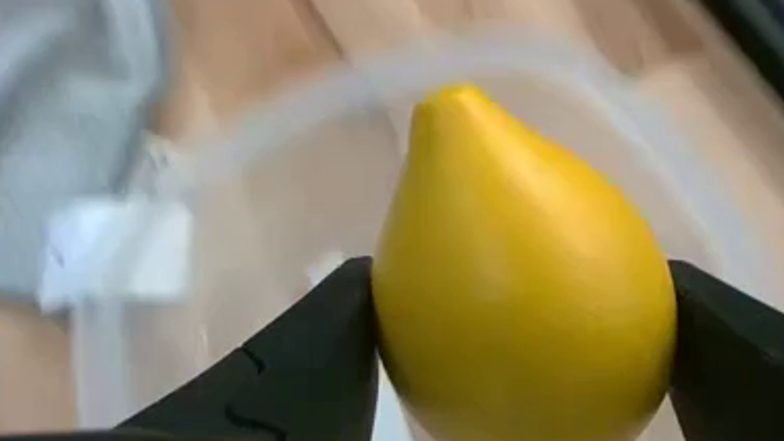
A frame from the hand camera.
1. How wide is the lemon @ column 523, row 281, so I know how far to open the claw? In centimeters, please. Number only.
4.4
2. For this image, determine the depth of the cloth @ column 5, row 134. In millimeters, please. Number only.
240
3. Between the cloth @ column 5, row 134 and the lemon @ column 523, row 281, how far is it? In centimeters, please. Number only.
23.5
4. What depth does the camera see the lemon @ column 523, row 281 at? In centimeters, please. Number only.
8.3
